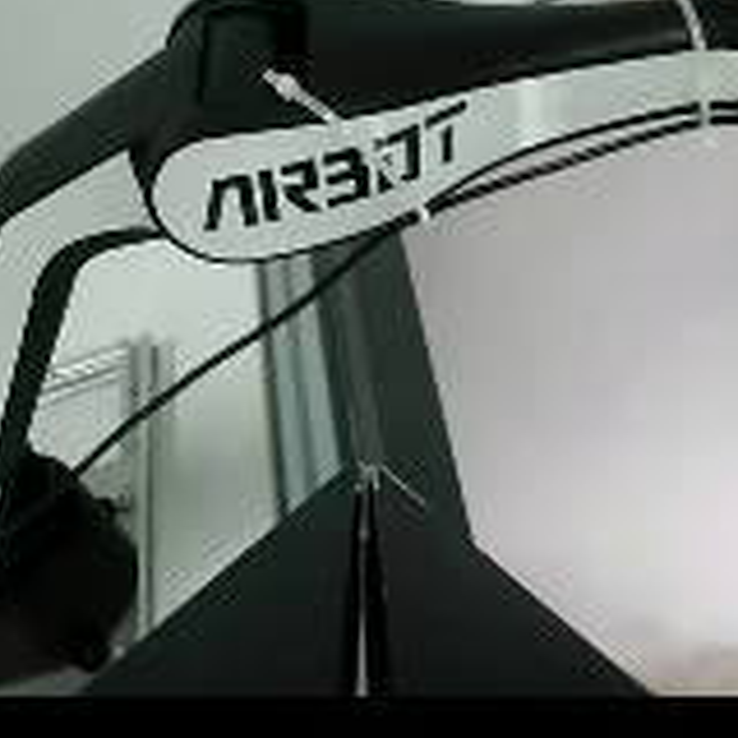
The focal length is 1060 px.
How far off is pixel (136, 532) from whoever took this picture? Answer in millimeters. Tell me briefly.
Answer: Pixel (136, 532) appears at a camera distance of 638 mm.
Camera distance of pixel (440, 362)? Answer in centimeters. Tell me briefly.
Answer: Pixel (440, 362) appears at a camera distance of 66.9 cm.
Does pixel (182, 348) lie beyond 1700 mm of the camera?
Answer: no
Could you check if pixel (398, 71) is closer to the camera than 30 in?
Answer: yes
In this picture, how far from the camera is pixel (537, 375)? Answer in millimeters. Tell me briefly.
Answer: Pixel (537, 375) lies at roughly 634 mm from the camera.
